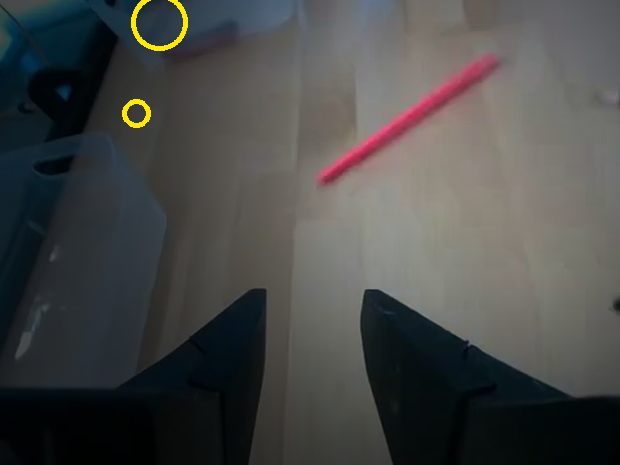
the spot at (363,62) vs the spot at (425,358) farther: The spot at (363,62)
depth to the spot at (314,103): 360 millimetres
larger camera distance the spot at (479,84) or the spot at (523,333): The spot at (479,84)
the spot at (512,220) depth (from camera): 264 millimetres
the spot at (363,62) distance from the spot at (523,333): 254 millimetres
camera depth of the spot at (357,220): 292 millimetres
